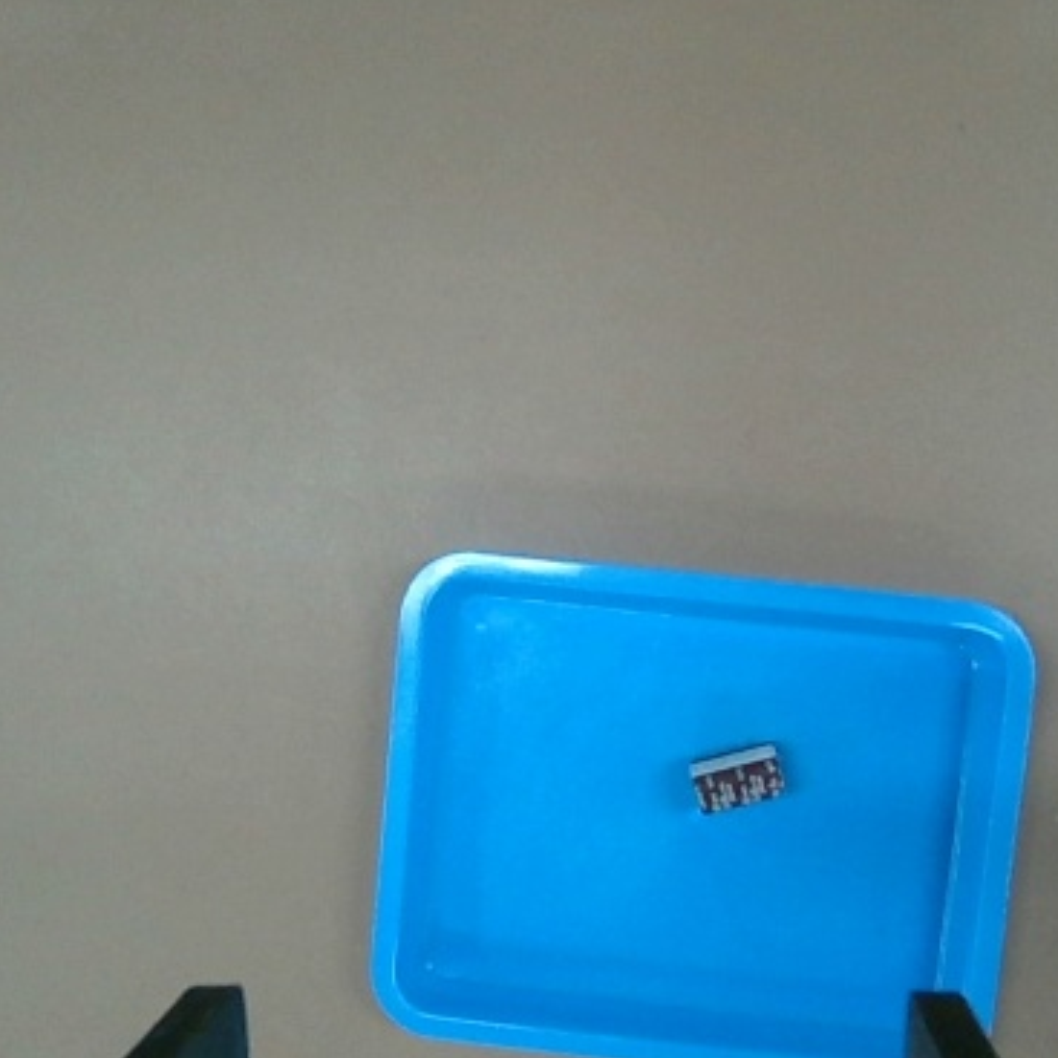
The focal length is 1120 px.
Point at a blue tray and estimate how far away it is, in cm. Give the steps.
Location: (563, 909)
Endpoints: (387, 791), (1009, 854)
Apparent span = sqrt((1009 - 387)^2 + (854 - 791)^2) = 625 px
Real span: about 33.0 cm
Distance from the camera = focal length * real span / apparent span = 1120 * 33.0 / 625 = 59.1 cm
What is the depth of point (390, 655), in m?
0.620
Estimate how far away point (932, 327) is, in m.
0.602
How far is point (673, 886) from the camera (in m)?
0.620
